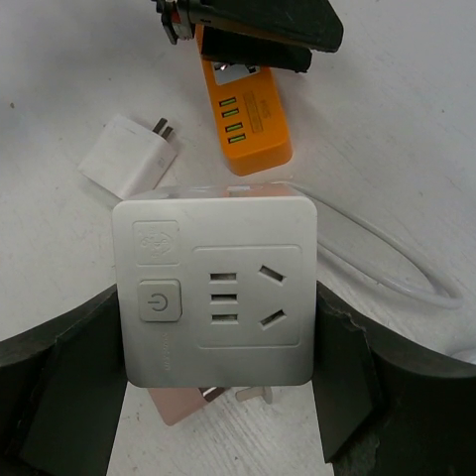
Query: Scanning the picture left to right like English text, which would you reach first, the white square socket adapter at (215, 262) or the white plug at (130, 158)?
Result: the white plug
Query: To stretch a string straight from the camera to one object, which needs the longer string, the white square socket adapter at (215, 262) or the white plug at (130, 158)?
Result: the white plug
Query: Ranked by vertical place in the image, with rank 1 nearest the top edge, which of the white plug at (130, 158) or the white square socket adapter at (215, 262) has the lower-numbered rank?
Result: the white plug
Query: If one sentence says the white plug at (130, 158) is not left of centre and another says the white plug at (130, 158) is not right of centre, which sentence is wrong, the second or the first?
Result: the first
